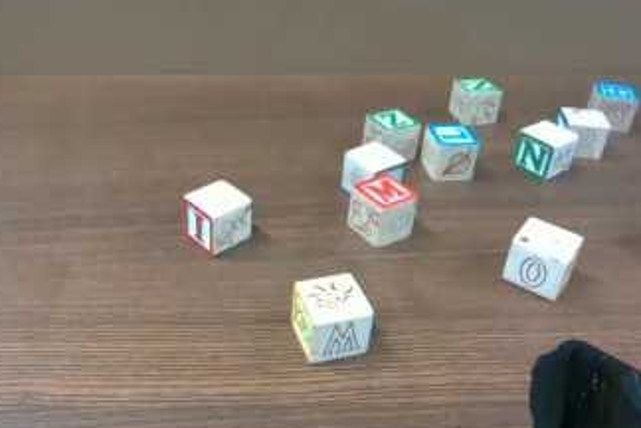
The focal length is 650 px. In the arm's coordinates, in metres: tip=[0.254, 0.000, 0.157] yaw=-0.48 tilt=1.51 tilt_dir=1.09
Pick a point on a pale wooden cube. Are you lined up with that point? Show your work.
Pale wooden cube: pixel (333, 316)
Going straight down, the gripper lands: below the image
Gap right in the image ~ 0.046 m
Gap up in the image ~ 0.161 m
Image right, in the arm's axes = (cos(yaw), sin(yaw)) = (cos(-0.48), sin(-0.48)) = (0.887, -0.462)
Image up, in the arm's axes = (-sin(yaw), cos(yaw)) = (0.462, 0.887)
Move = gap right * image right + gap up * image up = 0.046 * (0.887, -0.462) + 0.161 * (0.462, 0.887) = (0.115, 0.122) m
Goal = tip + move = (0.254, 0.000) + (0.115, 0.122) = (0.369, 0.122) m
Distance to move = sqrt(0.115**2 + 0.122**2) = 0.168 m
Lined up (within 0.02 m)? 0.168 >= 0.02, so no
